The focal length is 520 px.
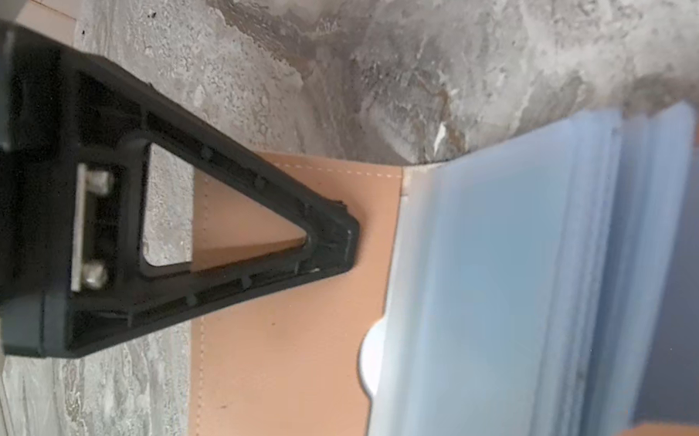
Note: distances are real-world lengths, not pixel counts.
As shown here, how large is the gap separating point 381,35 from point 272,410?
11.4cm

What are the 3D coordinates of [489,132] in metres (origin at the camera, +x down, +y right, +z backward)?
(-0.020, 0.036, -0.136)

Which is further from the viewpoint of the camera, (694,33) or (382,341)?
(382,341)

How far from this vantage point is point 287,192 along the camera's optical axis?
13.4 centimetres

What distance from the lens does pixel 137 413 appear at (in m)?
0.267

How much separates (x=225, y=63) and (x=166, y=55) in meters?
0.072

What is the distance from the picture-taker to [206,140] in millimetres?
129

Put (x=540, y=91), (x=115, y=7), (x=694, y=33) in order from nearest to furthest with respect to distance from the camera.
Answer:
(x=694, y=33) < (x=540, y=91) < (x=115, y=7)

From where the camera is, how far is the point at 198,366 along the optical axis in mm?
149

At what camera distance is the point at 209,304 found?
0.135 metres

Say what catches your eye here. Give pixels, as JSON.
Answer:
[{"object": "clear sleeves", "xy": [497, 367]}]

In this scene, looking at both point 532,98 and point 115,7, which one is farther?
point 115,7

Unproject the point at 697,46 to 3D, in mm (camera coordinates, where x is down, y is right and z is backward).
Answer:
(-31, 68, -103)

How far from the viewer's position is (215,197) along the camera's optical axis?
5.58 inches

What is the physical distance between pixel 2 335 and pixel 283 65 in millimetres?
135

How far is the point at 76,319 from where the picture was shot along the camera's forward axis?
0.126m

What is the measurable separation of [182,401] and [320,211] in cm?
14.4

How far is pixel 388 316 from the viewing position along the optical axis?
5.38 inches
